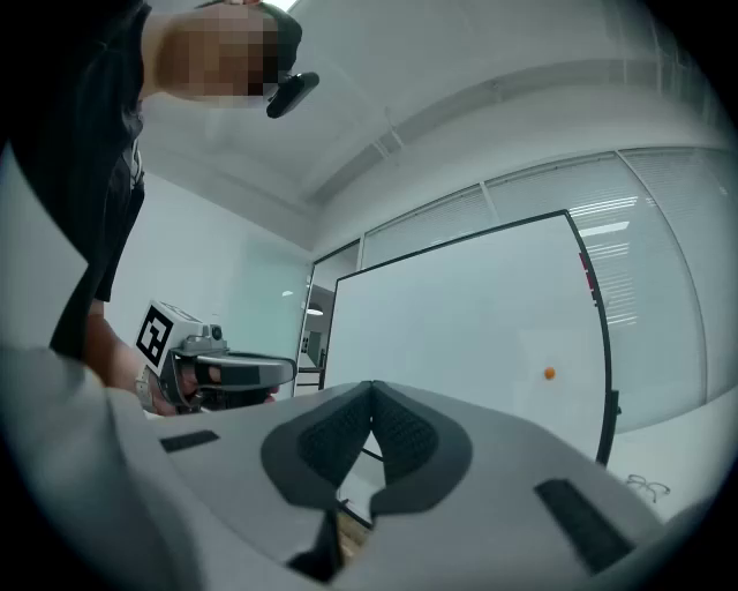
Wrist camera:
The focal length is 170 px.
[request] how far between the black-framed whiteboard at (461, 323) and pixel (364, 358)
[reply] Roughly 46.0cm.
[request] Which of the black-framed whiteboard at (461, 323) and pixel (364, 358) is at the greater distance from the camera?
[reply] Pixel (364, 358).
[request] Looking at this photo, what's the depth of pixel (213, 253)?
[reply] Roughly 140.8cm.
